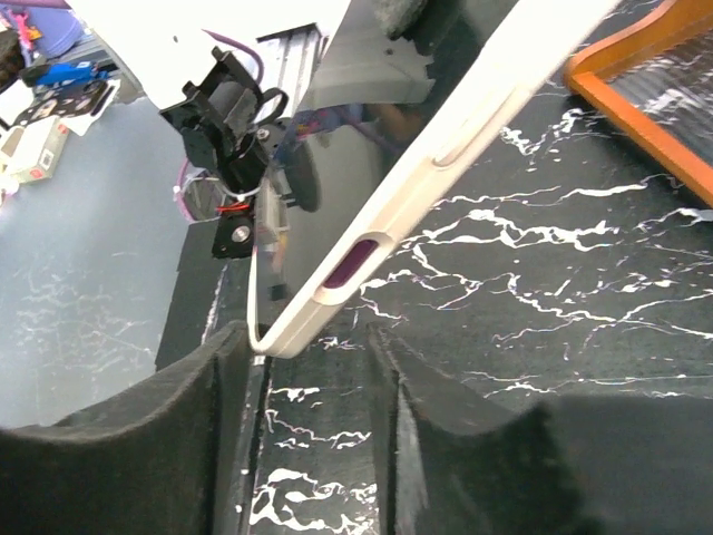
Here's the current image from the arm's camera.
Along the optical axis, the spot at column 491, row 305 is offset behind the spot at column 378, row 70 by 0.28 metres.
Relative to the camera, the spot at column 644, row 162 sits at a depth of 0.41 metres.
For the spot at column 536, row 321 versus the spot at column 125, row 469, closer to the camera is the spot at column 125, row 469.
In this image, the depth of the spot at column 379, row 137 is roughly 0.10 metres.
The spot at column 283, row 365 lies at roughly 0.41 metres from the camera.
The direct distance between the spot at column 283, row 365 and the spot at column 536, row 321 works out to 0.21 metres.
